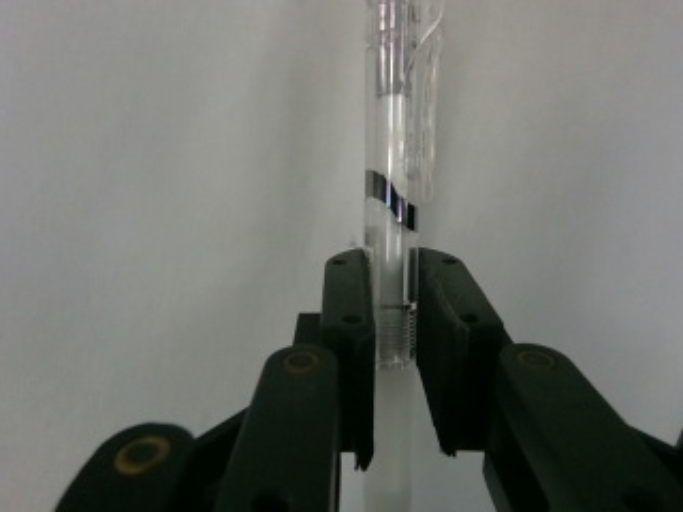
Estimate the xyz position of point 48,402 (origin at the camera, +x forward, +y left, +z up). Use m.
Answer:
(0.142, 0.090, -0.045)

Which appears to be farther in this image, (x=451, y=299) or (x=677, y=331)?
(x=677, y=331)

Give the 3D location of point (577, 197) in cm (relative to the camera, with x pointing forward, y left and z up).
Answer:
(14.2, -7.3, 1.8)

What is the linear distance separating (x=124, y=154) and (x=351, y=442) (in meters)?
0.113

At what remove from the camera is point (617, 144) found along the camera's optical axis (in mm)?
141

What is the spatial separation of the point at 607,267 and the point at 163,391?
0.469 feet

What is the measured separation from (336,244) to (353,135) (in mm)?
34

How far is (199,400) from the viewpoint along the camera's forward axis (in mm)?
142

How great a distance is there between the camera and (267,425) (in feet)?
0.177

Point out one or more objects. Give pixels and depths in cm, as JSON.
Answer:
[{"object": "pen", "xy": [391, 214], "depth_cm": 8.3}]

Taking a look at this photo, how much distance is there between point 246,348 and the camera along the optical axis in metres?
0.142

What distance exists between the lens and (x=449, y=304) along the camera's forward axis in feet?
0.250

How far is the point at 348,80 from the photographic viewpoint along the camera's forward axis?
140 millimetres

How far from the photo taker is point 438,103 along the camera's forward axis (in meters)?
0.140

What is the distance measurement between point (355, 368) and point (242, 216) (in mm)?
83

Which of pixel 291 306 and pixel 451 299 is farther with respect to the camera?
pixel 291 306

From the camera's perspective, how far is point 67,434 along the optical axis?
0.143m

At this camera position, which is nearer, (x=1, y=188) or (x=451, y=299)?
(x=451, y=299)
